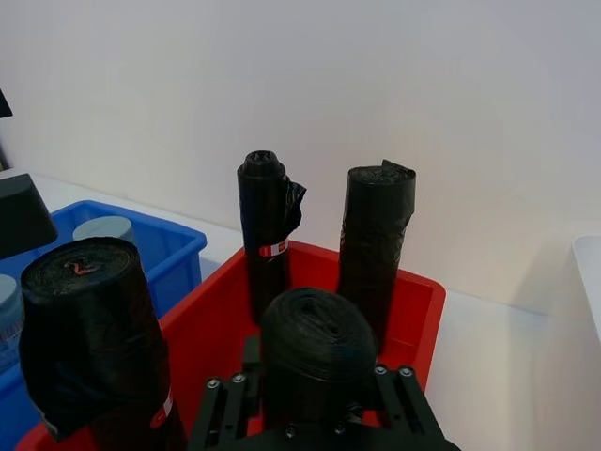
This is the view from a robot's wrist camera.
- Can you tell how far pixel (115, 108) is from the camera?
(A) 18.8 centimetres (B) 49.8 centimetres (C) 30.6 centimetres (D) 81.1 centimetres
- B
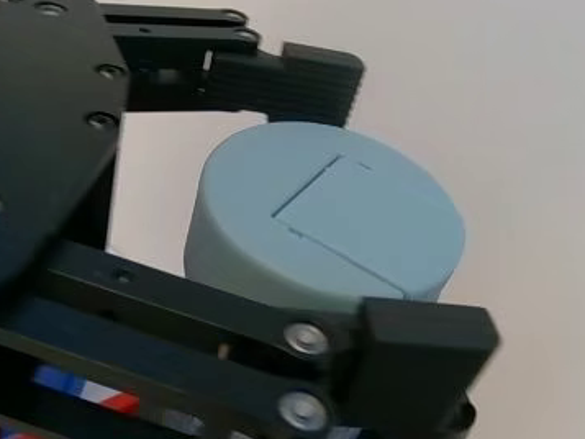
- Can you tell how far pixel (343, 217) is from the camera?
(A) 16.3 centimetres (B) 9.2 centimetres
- B
